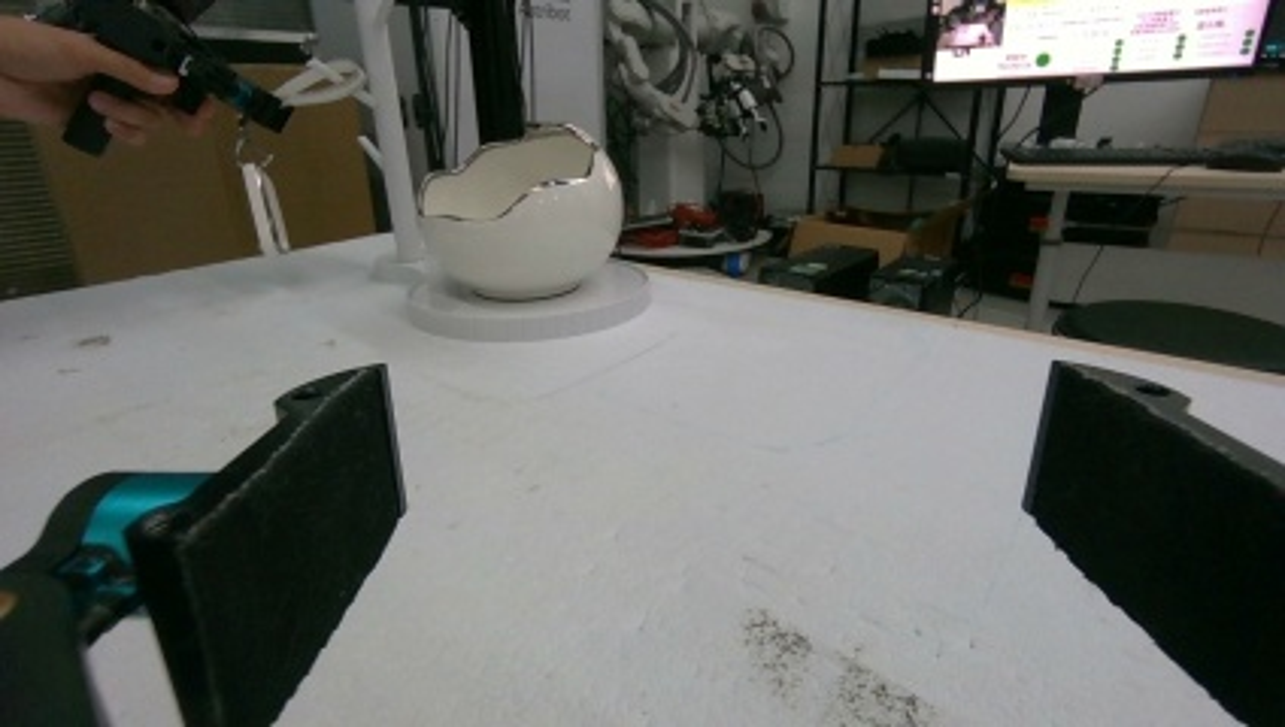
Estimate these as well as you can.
Q1. How wide is the white bowl from the gripper's point of view in centimetres? Digits only.
A1. 12.4

Q2. please estimate depth for the white bowl
Answer in centimetres. Digits only.
A2. 38.1

